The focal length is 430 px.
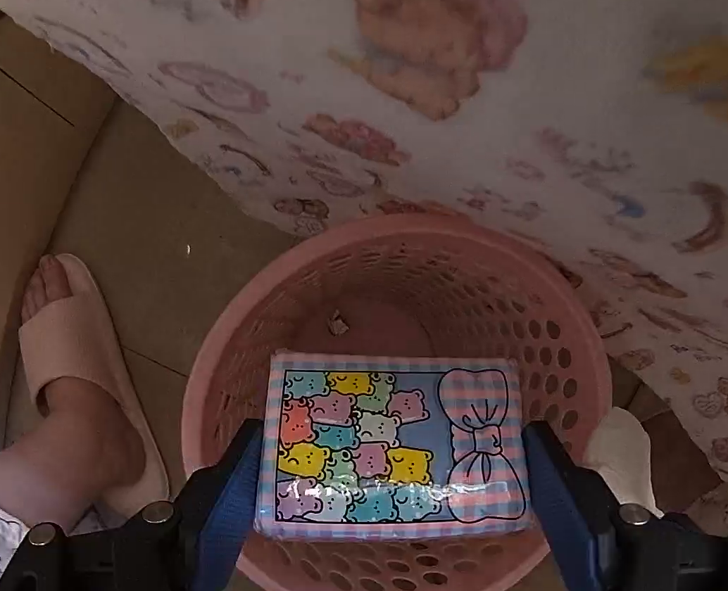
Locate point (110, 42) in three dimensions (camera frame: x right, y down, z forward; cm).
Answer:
(-7.1, -7.0, 9.0)

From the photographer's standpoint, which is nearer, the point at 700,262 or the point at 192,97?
the point at 700,262

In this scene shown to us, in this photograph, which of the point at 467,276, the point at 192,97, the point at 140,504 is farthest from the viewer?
the point at 140,504

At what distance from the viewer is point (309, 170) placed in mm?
189

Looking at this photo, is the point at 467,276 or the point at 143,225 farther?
the point at 143,225

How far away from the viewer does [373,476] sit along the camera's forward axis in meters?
0.101

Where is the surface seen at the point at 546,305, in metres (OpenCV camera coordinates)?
(0.108, 0.005, 0.241)

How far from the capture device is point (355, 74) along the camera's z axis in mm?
76

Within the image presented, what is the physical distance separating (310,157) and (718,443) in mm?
343

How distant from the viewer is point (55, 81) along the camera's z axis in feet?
0.842

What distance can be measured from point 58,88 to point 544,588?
0.721 m

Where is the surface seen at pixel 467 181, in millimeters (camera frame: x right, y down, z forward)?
(28, -32, 115)

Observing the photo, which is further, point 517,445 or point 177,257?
point 177,257

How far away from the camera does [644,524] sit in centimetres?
6.2

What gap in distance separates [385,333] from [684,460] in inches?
13.84

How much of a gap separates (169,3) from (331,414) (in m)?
0.103

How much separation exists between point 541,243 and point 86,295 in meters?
0.393

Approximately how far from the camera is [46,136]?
0.287 metres

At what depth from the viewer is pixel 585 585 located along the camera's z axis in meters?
0.059

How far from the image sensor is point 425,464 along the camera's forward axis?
4.07 inches

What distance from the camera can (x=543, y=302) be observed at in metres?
0.241

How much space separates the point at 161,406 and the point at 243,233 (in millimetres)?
193

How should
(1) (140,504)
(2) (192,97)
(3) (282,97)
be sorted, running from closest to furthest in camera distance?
1. (3) (282,97)
2. (2) (192,97)
3. (1) (140,504)
